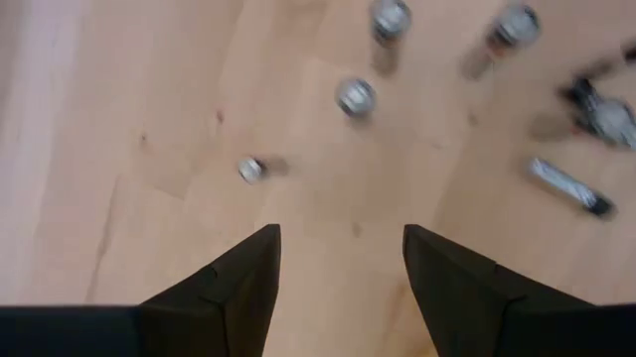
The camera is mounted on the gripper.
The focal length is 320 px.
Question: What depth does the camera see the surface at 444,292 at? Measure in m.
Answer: 0.083 m

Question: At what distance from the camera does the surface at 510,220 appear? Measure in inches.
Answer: 6.8 in

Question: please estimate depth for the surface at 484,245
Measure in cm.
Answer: 17.5 cm

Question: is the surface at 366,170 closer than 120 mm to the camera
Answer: no

